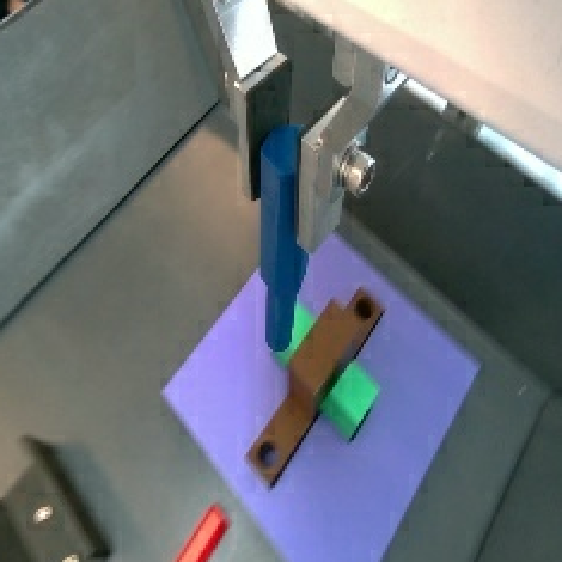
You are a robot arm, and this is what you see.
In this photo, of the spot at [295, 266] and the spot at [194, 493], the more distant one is the spot at [194, 493].
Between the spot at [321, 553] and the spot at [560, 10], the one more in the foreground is the spot at [560, 10].
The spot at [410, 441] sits 35.7 centimetres from the camera.
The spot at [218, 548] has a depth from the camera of 37.5 centimetres.
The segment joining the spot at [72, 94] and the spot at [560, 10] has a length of 56.0 centimetres.
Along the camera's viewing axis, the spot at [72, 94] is 48.7 centimetres out.
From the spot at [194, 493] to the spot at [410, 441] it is 22.5 centimetres.
